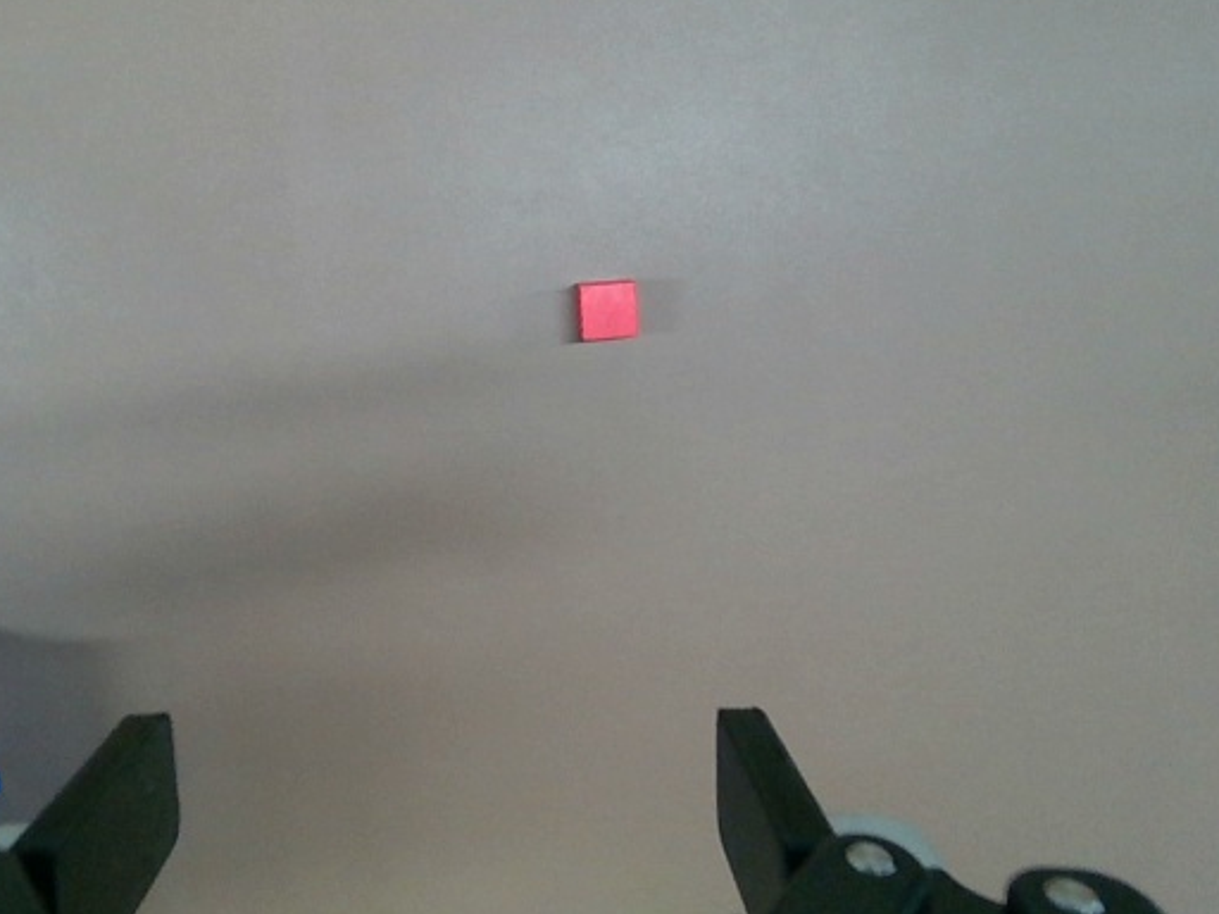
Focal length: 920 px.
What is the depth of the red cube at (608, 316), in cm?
59.7
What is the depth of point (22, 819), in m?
0.675
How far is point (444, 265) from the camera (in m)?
0.610
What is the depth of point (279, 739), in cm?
66.4
